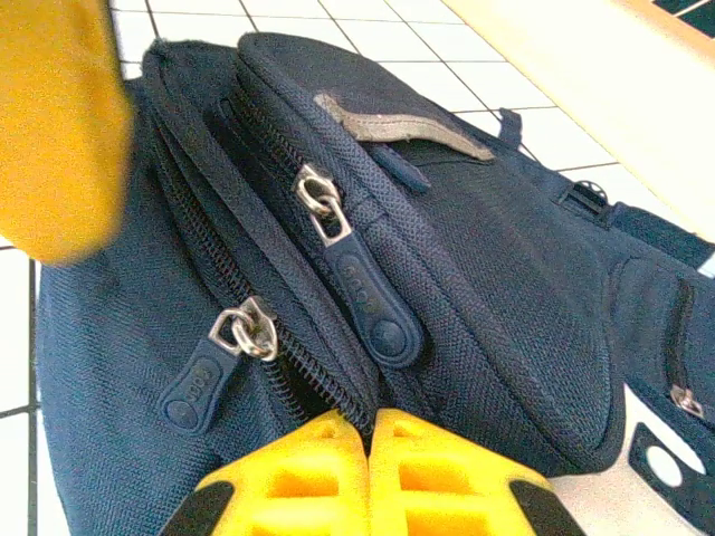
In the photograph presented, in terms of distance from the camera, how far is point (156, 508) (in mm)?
105

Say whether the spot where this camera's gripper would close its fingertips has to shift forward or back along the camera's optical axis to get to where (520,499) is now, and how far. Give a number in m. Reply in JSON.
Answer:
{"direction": "back", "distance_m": 0.035}

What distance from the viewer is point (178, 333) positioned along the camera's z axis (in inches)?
4.22

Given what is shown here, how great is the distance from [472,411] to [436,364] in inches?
0.52

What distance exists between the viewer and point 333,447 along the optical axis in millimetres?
74

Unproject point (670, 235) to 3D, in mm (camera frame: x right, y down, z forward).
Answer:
(224, -27, 312)

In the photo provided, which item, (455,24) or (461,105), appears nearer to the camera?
(461,105)

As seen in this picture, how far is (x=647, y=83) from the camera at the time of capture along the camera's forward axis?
17.38 inches

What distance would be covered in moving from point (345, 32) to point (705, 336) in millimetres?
456

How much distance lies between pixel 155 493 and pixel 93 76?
0.304 feet

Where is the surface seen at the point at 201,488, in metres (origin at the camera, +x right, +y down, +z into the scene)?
(-0.022, 0.031, 0.063)

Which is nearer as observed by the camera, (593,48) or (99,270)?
(99,270)

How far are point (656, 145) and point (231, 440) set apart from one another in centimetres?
50.4

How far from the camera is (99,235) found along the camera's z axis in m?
0.08

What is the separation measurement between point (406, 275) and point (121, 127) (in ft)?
0.22

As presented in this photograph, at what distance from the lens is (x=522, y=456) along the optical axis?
98mm

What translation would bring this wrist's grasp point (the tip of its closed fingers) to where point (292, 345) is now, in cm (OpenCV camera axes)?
(-1.6, -1.9, 0.0)

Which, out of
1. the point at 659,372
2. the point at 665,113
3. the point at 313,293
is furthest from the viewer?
the point at 665,113

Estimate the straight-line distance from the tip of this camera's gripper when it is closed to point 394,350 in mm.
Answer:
19

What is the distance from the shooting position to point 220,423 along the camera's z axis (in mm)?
104

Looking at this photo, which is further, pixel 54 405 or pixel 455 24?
pixel 455 24

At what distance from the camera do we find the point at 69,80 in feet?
0.25

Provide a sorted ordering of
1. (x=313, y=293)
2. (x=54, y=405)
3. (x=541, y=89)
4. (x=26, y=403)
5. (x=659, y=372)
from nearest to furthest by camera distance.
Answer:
(x=313, y=293), (x=54, y=405), (x=26, y=403), (x=659, y=372), (x=541, y=89)

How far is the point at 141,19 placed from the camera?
0.43 metres

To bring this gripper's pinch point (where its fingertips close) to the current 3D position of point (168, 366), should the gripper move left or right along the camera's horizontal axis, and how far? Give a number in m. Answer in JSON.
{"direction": "left", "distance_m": 0.048}

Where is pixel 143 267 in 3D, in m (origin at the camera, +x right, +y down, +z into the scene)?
(-0.053, -0.001, 0.110)

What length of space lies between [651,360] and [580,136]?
0.31 metres
